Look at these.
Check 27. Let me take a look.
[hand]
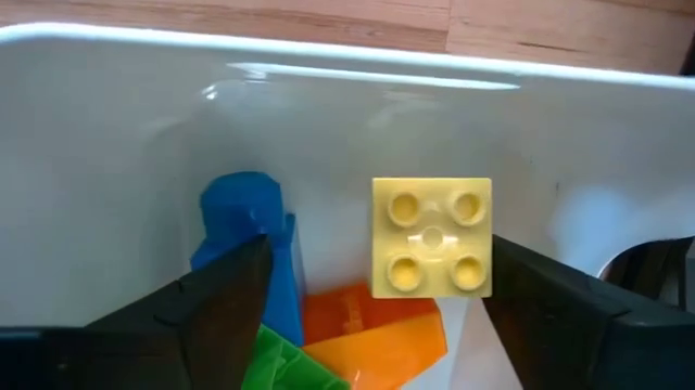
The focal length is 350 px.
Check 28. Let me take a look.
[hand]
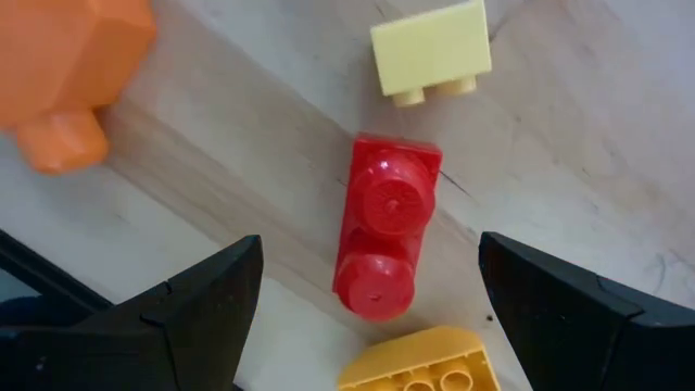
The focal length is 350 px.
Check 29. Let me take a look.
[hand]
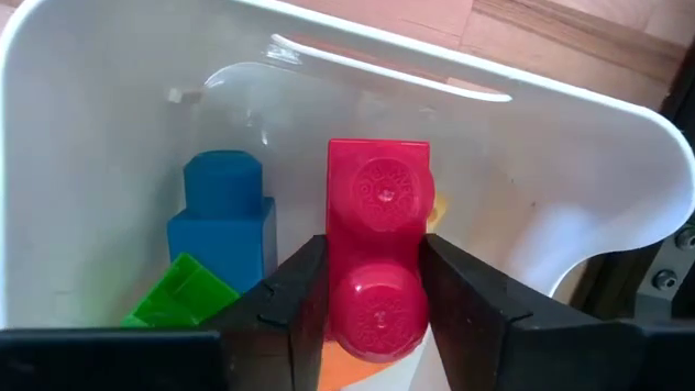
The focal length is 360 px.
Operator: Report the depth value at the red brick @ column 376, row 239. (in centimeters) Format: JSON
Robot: {"value_cm": 9.7}
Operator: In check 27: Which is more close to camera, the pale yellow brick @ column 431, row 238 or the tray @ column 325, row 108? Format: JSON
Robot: {"value": "pale yellow brick"}
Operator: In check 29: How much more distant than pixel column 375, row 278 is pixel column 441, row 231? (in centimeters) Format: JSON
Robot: {"value_cm": 7.0}
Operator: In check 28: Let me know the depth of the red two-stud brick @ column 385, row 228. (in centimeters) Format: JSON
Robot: {"value_cm": 11.1}
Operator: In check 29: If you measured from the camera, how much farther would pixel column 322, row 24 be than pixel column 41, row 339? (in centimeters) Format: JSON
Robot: {"value_cm": 2.6}
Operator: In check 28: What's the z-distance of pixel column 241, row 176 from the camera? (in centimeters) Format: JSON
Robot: {"value_cm": 15.0}
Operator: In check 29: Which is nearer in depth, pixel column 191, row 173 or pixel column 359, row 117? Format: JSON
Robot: {"value": "pixel column 191, row 173"}
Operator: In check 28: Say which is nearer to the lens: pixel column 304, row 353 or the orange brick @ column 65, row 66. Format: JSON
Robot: {"value": "orange brick @ column 65, row 66"}
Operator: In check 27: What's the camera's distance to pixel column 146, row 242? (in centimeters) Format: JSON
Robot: {"value_cm": 14.2}
